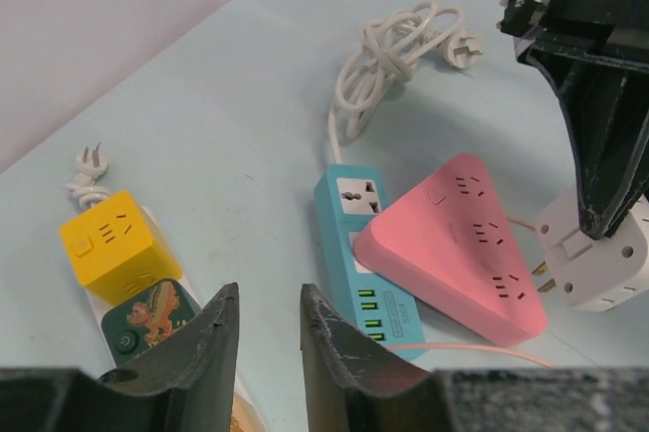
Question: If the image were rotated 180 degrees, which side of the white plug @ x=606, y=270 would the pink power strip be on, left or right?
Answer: right

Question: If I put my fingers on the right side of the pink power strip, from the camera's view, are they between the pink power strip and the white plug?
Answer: yes

